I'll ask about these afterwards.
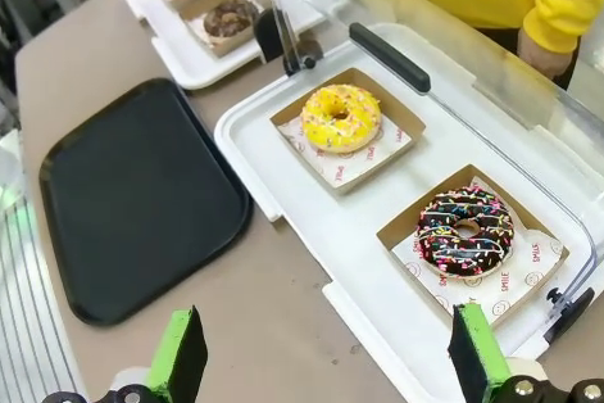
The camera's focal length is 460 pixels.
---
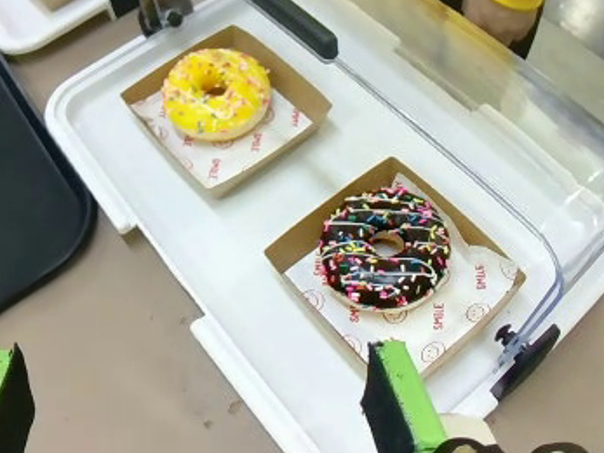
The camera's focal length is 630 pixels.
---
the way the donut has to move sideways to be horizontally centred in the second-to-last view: left.
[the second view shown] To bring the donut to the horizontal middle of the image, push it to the left.
